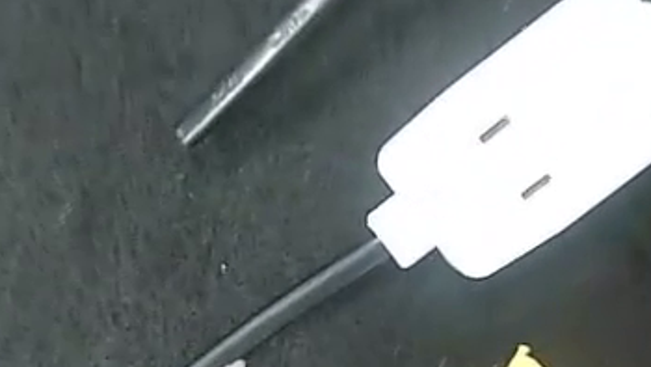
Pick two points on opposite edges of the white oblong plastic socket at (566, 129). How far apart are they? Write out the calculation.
Real span ≈ 3.0 cm
Edge pixels: (503, 45), (613, 193)
Span in the image = √((613 − 503)² + (193 − 45)²) = 184 px
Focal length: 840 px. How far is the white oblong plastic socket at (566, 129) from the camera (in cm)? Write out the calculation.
Distance from the camera = focal length × real span ÷ span in the image = 840 × 3.0 ÷ 184 = 13.7 cm
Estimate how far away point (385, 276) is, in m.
0.16
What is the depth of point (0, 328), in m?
0.16
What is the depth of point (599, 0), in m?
0.13
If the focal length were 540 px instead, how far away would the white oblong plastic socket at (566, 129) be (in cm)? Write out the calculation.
Distance from the camera = focal length × real span ÷ span in the image = 540 × 3.0 ÷ 184 = 8.8 cm
